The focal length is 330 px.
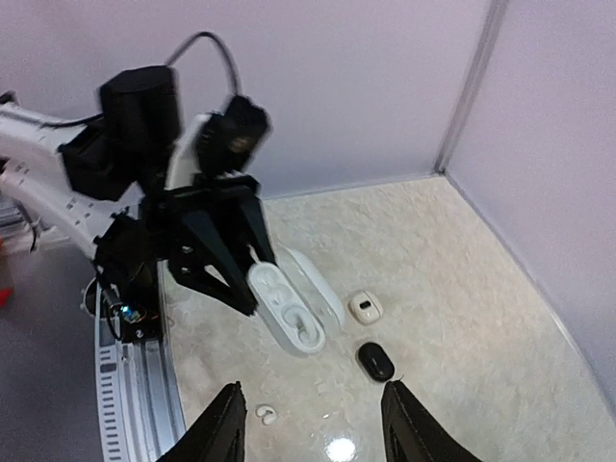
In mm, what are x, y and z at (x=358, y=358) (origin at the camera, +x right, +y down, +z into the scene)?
(74, 194, 466)

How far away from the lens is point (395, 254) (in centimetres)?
61.6

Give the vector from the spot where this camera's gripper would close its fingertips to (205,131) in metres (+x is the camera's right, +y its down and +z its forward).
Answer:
(-0.067, -0.115, 0.102)

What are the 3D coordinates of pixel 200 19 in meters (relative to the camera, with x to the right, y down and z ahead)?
(-0.171, -0.329, 0.424)

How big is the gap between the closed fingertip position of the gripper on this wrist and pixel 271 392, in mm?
373

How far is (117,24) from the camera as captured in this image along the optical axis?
37.7cm

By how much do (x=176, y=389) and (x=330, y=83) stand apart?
1.929ft

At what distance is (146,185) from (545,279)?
75.7 cm

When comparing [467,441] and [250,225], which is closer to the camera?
[250,225]

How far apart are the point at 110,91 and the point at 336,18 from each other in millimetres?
437

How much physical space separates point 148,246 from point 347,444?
0.358 metres

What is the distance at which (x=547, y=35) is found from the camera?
456 mm

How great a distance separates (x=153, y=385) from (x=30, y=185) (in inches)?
12.74

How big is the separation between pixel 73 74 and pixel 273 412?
603 mm

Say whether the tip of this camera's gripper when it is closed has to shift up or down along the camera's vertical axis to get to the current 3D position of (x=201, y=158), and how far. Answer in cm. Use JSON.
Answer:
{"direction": "up", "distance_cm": 10.1}

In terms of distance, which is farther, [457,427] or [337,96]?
[337,96]

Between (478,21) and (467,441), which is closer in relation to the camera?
(467,441)

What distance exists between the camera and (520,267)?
2.058ft

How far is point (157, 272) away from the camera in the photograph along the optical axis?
0.525 meters

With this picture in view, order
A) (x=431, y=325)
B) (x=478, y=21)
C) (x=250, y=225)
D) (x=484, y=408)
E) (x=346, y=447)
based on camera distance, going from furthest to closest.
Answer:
(x=478, y=21) → (x=431, y=325) → (x=484, y=408) → (x=346, y=447) → (x=250, y=225)

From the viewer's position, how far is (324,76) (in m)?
0.577

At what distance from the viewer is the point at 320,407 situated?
409 millimetres

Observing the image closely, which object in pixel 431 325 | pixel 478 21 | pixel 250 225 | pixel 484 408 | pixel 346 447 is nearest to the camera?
pixel 250 225

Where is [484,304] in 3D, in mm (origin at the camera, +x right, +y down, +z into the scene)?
(332, 142, 552)

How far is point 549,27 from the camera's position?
0.444 meters

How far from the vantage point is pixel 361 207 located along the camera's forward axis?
698 millimetres

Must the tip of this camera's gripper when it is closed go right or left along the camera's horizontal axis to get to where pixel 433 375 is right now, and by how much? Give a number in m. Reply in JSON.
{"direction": "right", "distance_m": 0.192}
